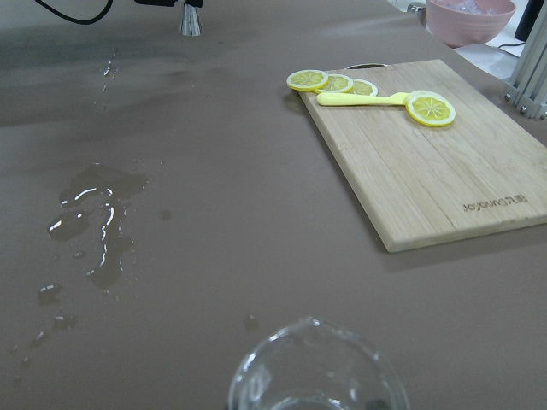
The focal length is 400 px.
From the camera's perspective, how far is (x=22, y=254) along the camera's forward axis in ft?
1.161

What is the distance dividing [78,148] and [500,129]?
1.666 feet

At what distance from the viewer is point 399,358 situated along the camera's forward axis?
0.953ft

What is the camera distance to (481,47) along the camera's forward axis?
86.7cm

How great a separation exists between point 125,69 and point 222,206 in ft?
1.158

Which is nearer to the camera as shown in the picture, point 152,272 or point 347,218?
point 152,272

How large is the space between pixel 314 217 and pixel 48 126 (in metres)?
0.363

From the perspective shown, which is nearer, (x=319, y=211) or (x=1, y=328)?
(x=1, y=328)

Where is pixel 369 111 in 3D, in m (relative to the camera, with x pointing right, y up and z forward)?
(0.121, 0.118, 0.503)

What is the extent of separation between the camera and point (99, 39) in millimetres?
702

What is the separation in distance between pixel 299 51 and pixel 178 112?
0.262 meters

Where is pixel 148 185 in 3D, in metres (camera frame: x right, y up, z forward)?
(-0.135, 0.019, 0.424)

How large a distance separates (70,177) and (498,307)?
43.5 centimetres

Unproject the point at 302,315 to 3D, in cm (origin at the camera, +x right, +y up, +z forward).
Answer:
(2.3, -8.9, 31.4)

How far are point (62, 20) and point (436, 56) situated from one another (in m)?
0.700

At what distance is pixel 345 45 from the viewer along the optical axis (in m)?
0.697

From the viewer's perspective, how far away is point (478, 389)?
0.903 feet

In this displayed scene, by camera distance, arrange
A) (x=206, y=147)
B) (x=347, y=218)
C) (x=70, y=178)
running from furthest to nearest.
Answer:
1. (x=206, y=147)
2. (x=70, y=178)
3. (x=347, y=218)

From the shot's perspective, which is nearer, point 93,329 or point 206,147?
point 93,329

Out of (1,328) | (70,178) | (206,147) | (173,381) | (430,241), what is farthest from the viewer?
(206,147)

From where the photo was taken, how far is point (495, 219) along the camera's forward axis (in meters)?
0.369

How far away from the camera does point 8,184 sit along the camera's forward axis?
42.3 centimetres

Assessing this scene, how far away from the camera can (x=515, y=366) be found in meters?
0.287
